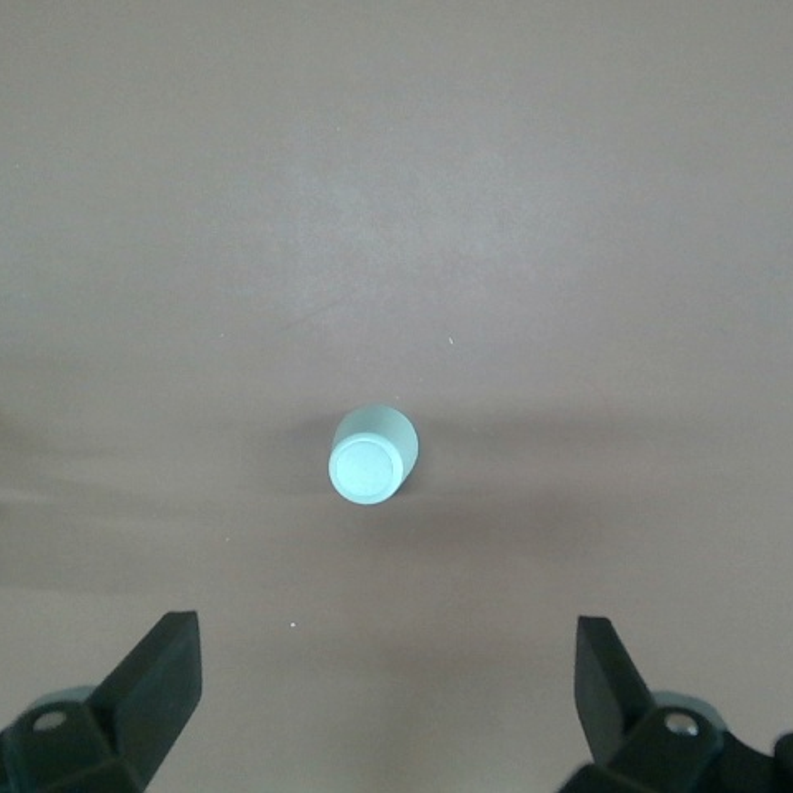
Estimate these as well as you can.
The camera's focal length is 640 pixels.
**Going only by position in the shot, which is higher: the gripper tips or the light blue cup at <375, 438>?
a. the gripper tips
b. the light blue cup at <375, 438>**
b

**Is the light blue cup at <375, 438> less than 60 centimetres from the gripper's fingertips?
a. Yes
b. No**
a

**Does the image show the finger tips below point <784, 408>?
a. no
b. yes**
b

